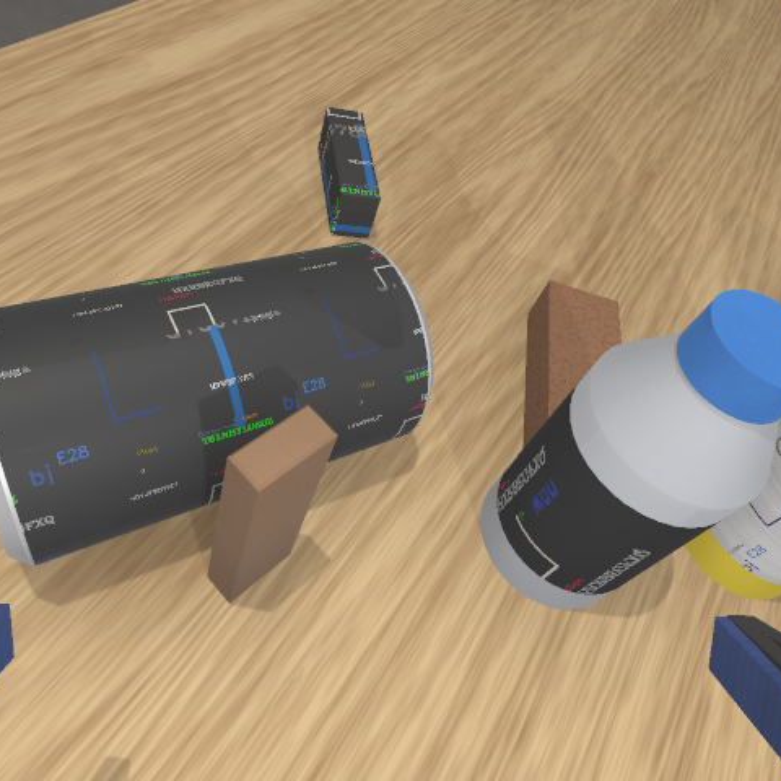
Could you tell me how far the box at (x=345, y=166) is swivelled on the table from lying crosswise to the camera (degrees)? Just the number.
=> 81
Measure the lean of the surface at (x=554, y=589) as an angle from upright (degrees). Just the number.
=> 1
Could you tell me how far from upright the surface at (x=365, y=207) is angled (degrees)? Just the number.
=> 0
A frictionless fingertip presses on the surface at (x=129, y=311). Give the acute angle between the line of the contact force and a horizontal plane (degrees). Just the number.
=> 79
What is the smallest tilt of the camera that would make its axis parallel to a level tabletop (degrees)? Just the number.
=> 51
